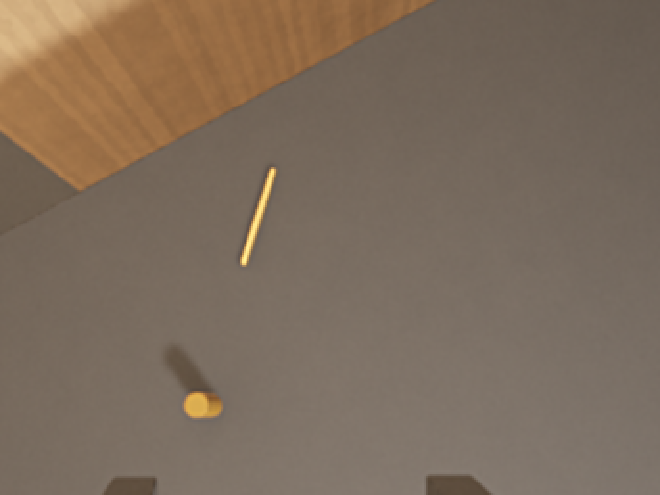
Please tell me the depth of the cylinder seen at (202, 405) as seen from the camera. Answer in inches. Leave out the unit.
16.8

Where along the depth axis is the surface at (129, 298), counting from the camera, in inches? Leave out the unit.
19.3

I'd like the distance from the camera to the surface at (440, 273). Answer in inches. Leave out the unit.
18.9

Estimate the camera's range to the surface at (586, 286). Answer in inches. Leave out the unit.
18.7

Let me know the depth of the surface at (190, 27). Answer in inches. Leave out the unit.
37.0

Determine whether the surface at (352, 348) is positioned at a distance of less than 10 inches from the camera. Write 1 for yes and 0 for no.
0

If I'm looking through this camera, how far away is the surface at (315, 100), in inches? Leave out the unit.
20.3

